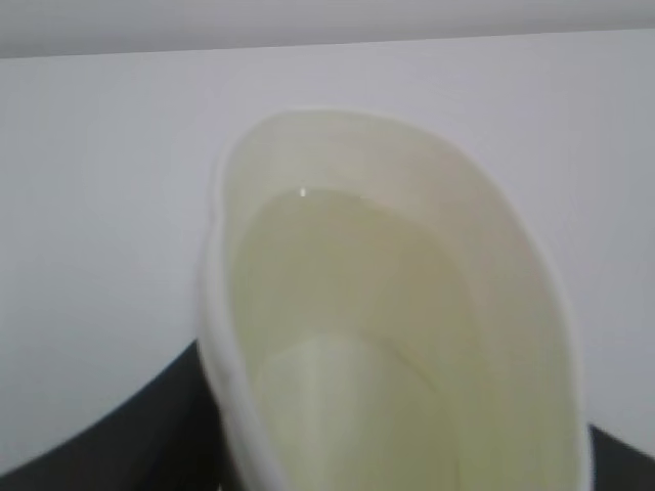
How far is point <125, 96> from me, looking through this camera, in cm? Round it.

28 centimetres

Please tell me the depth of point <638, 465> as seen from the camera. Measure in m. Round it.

0.06 metres

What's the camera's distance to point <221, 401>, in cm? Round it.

10 centimetres

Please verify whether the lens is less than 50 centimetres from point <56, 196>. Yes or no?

Yes

